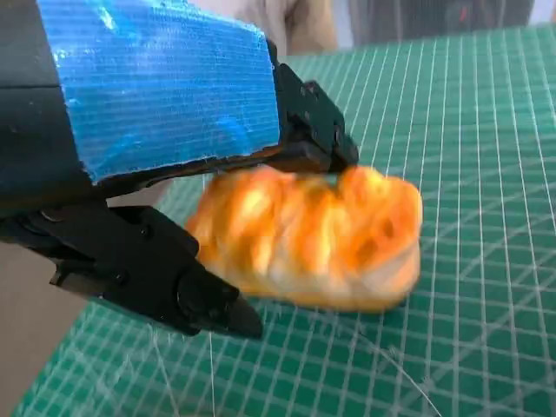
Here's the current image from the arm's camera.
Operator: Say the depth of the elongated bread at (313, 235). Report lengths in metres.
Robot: 0.135 m
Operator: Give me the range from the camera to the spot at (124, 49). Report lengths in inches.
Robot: 2.3 in
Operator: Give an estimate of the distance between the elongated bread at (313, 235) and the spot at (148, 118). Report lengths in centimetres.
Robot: 8.7 cm
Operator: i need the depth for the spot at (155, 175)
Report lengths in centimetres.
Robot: 6.5 cm
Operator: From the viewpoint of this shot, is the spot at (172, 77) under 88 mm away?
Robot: yes
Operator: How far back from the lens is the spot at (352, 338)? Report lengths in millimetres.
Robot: 144 mm
